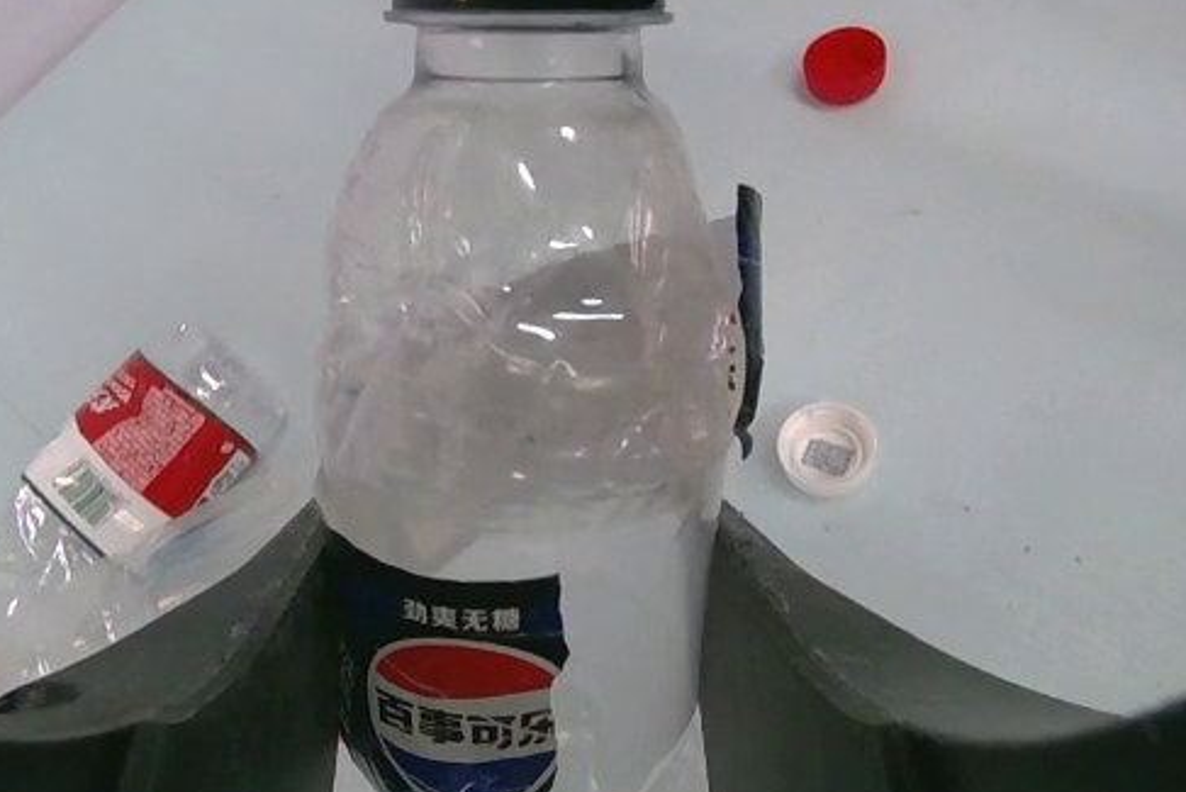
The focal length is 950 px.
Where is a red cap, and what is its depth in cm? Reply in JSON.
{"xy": [843, 59], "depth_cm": 37.6}
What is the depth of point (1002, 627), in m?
0.274
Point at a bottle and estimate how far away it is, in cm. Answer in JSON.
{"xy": [529, 352], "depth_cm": 9.8}
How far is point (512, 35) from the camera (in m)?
0.097
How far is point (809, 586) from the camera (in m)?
0.108
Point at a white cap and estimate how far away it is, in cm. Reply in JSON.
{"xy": [829, 447], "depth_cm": 31.5}
